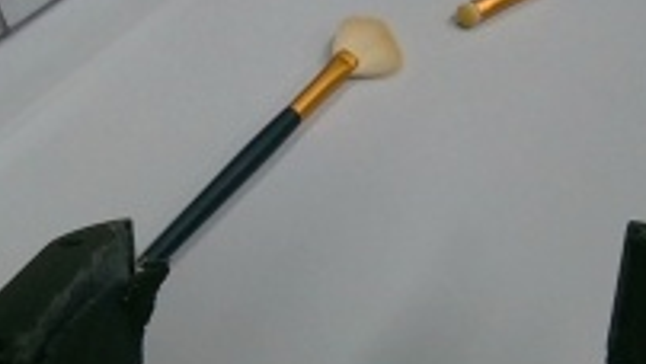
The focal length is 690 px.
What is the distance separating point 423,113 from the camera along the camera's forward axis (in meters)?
0.243

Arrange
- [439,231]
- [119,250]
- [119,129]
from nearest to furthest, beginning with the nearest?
[119,250]
[439,231]
[119,129]

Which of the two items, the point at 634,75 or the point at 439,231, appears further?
the point at 634,75

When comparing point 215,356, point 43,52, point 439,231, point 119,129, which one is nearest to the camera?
point 215,356

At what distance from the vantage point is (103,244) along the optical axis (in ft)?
0.292

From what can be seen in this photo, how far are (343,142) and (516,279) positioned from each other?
0.072 metres

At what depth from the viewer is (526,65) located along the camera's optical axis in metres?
0.260

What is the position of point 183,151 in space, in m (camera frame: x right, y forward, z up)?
(-0.046, 0.229, 0.010)

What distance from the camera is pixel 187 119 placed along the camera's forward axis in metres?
0.237

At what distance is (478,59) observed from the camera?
0.261 metres

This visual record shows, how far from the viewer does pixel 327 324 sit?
0.632 ft

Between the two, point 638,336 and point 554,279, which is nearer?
point 638,336

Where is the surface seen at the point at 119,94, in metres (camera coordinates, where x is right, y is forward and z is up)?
(-0.071, 0.244, 0.031)

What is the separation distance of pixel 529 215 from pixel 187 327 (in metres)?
0.111

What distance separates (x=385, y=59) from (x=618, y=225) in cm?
9.8

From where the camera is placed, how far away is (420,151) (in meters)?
0.232

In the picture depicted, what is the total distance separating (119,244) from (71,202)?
132 mm

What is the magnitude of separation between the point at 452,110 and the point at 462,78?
0.017m

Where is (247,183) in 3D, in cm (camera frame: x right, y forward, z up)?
(-2.4, 22.2, -0.1)

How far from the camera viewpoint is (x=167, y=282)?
0.199 meters

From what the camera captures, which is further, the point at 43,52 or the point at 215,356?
the point at 43,52

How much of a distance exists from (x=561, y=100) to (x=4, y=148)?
19.2cm

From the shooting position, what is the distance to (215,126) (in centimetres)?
23.6
